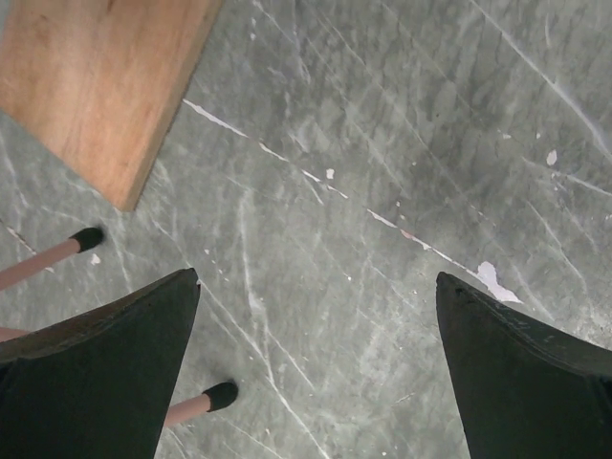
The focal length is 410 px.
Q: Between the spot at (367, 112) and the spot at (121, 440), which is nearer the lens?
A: the spot at (121, 440)
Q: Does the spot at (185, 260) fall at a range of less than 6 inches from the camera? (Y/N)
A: N
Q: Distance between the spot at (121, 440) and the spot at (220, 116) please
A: approx. 10.8 inches
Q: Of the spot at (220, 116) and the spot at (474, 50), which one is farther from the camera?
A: the spot at (220, 116)
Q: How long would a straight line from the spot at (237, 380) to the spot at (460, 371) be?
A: approx. 10.6 inches
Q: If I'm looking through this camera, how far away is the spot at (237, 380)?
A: approx. 13.8 inches
